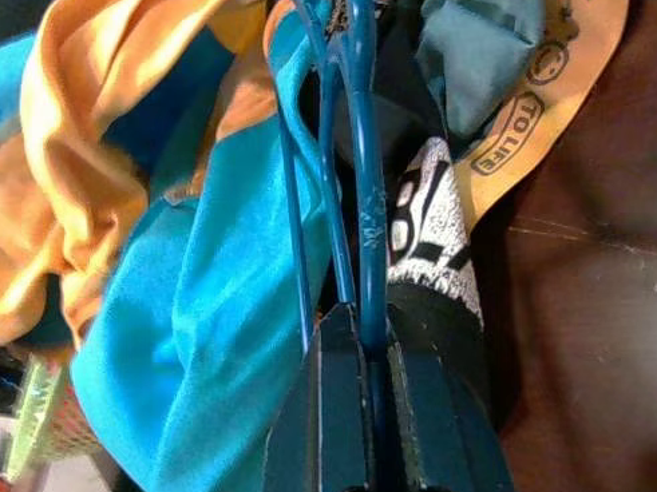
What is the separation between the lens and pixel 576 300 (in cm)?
20.8

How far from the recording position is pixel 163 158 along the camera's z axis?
30.7 cm

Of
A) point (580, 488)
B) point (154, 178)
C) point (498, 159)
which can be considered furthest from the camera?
point (154, 178)

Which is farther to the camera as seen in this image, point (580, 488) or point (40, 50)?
point (40, 50)

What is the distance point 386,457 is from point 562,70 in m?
0.209

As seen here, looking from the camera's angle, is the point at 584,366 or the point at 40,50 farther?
the point at 40,50

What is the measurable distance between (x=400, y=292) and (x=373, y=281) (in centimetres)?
11.7

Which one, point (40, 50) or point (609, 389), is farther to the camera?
point (40, 50)

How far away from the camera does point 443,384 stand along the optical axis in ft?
0.260

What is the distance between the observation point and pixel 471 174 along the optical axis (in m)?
0.241

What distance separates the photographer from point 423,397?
0.076 m

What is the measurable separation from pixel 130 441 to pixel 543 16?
0.817 feet

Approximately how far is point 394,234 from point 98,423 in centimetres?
15.6

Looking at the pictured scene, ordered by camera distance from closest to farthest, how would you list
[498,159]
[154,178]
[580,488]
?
[580,488]
[498,159]
[154,178]

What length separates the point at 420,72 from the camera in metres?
0.248

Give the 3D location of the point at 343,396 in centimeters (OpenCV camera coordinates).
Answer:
(0.2, 2.1, 7.5)

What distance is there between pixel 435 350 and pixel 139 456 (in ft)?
0.587

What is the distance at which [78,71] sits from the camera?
25.8 centimetres

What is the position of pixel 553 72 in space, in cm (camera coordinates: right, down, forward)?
(9.8, -7.5, 23.4)

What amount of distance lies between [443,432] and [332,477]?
1.7 cm

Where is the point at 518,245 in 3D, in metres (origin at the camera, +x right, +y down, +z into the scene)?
(0.083, 0.000, 0.236)

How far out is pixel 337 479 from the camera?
65 millimetres

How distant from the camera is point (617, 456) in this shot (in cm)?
18.0
